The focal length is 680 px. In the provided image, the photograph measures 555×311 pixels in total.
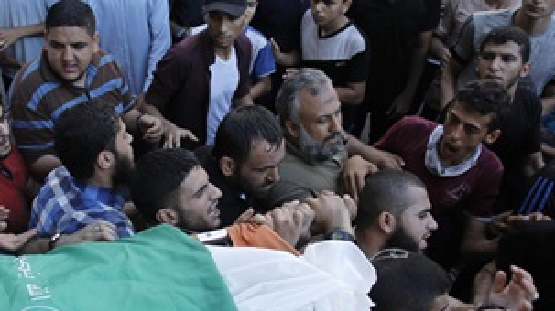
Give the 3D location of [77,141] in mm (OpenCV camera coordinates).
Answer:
(-819, -57, 2728)

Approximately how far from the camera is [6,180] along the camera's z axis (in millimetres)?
3078

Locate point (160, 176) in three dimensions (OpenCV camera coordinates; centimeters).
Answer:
(-45, 8, 257)

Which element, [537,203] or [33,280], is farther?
[537,203]

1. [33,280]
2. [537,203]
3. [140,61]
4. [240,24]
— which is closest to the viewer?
[33,280]

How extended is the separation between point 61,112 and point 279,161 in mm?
1194

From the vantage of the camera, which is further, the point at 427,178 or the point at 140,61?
the point at 140,61

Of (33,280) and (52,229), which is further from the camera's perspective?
(52,229)

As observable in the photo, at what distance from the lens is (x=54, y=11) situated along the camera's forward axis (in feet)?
11.4

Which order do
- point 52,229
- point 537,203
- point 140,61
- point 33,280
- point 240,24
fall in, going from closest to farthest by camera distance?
point 33,280
point 52,229
point 537,203
point 240,24
point 140,61

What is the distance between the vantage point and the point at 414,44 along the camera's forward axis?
5.20 metres

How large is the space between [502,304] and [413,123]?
4.64 feet

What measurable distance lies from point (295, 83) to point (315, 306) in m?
1.68

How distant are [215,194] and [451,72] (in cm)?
247

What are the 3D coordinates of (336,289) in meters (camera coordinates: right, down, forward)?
(0.16, 0.38, 1.90)

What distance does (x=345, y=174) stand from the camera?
3.28 m

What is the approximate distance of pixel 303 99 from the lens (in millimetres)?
3286

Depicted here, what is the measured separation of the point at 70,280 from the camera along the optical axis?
1753mm

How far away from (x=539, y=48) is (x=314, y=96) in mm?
1986

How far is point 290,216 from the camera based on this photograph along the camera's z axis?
7.70ft

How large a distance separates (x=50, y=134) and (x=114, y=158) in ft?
2.57

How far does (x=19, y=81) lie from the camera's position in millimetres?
3565

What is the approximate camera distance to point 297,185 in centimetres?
313
